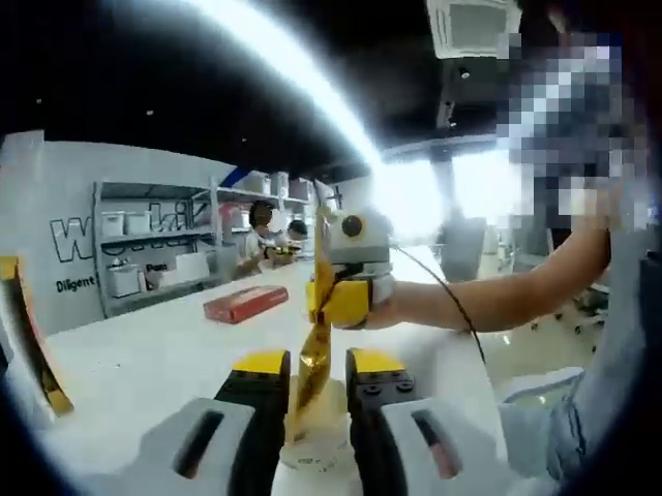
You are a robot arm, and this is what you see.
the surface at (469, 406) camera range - 0.5 ft
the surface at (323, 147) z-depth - 13.0 ft
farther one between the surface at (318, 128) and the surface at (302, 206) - the surface at (302, 206)
